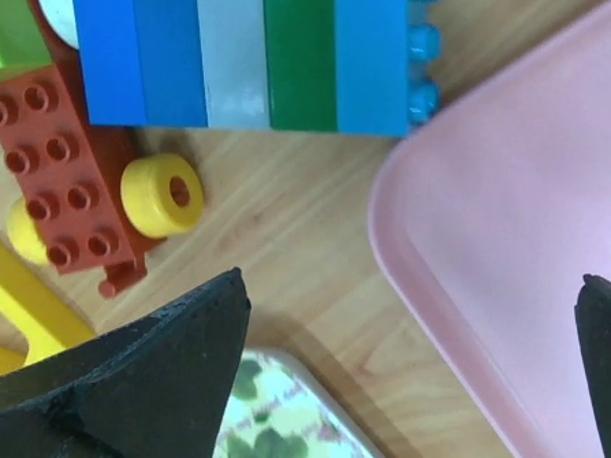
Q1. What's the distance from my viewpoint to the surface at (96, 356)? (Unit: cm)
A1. 9.8 centimetres

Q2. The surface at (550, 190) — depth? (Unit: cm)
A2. 17.4 centimetres

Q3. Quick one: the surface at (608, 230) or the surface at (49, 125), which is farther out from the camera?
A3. The surface at (49, 125)

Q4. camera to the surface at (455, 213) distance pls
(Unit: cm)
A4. 18.8 centimetres

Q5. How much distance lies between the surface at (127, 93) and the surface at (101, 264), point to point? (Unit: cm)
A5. 6.0 centimetres

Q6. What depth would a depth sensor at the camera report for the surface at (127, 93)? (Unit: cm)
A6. 18.1 centimetres

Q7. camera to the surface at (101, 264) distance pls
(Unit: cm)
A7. 20.9 centimetres

